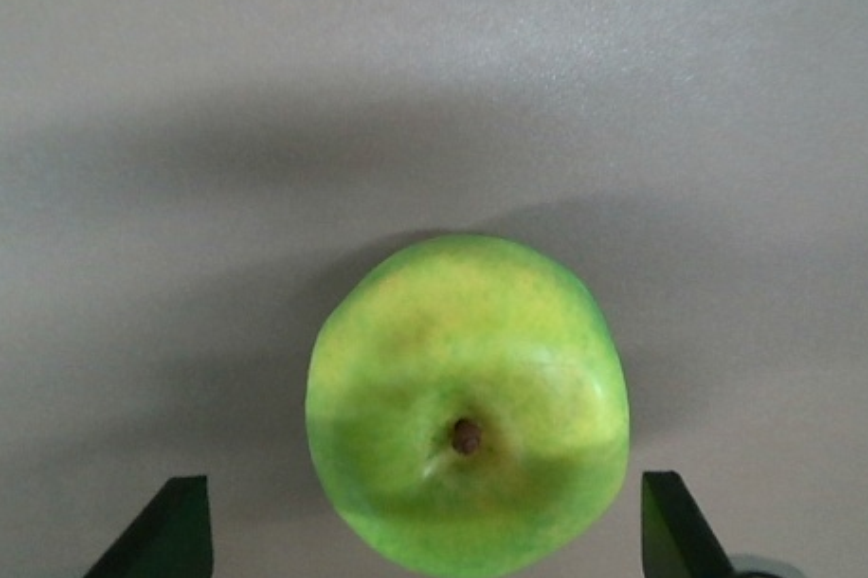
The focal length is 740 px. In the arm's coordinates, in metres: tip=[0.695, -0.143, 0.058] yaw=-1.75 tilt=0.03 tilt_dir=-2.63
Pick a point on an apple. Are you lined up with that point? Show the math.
Apple: at (467, 408)
Spot straight below the gripper: (426, 487)
Offset right in the image ≈ 0.009 m
Offset up in the image ≈ 0.018 m
Image right, in the arm's axes = (cos(yaw), sin(yaw)) = (cos(-1.75), sin(-1.75)) = (-0.178, -0.984)
Image up, in the arm's axes = (-sin(yaw), cos(yaw)) = (0.984, -0.178)
Move = offset right × image right + offset up × image up = 0.009 × (-0.178, -0.984) + 0.018 × (0.984, -0.178) = (0.016, -0.012) m
Target = tip + move = (0.695, -0.143) + (0.016, -0.012) = (0.711, -0.155) m
Length of the move = √(0.016² + (-0.012)²) = 0.02000 m
Lined up (within 0.02 m)? 0.02000 ≥ 0.02, so no
